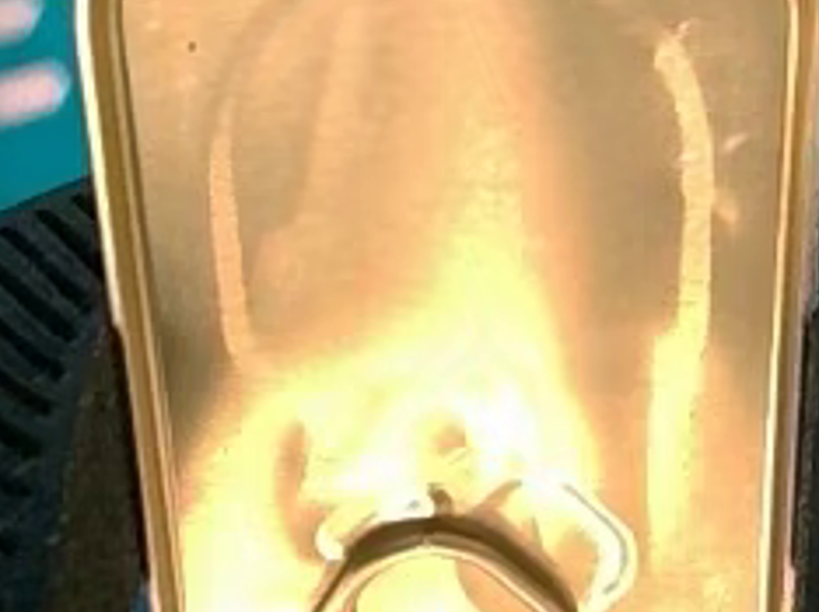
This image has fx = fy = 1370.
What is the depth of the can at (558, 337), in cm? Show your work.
True size ~ 5.4 cm
Edge pixels: (120, 337), (799, 337)
Size in pixels = 799 - 120 = 679 px
Depth = focal length * true size / size in pixels = 1370 * 5.4 / 679 = 10.9 cm
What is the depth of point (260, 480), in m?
0.111
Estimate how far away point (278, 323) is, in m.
0.108
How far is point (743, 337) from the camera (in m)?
0.110
